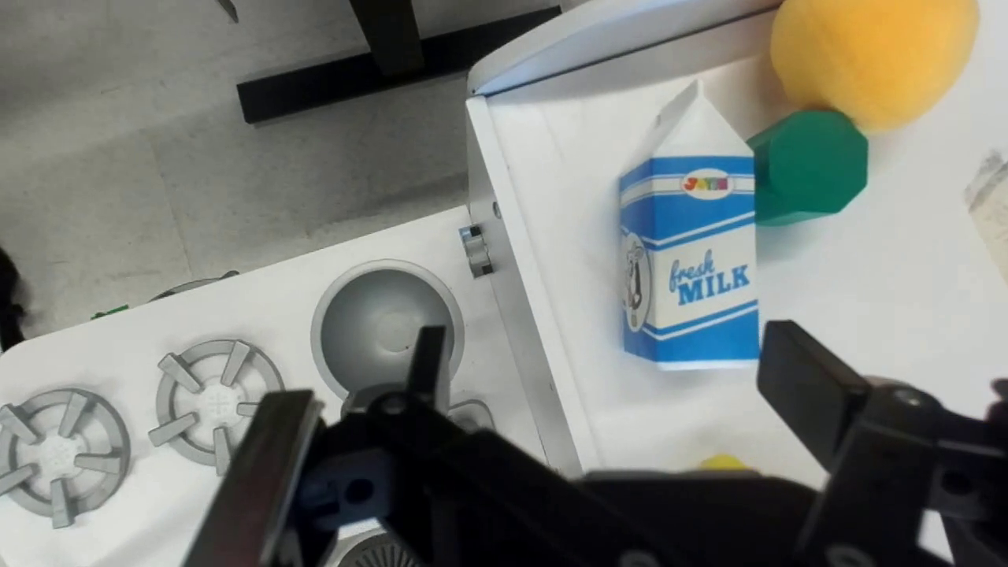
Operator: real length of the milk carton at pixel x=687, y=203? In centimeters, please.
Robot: about 10.5cm
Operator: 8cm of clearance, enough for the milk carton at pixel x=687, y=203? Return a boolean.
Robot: true
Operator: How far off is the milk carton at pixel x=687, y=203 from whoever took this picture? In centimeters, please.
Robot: about 20.7cm
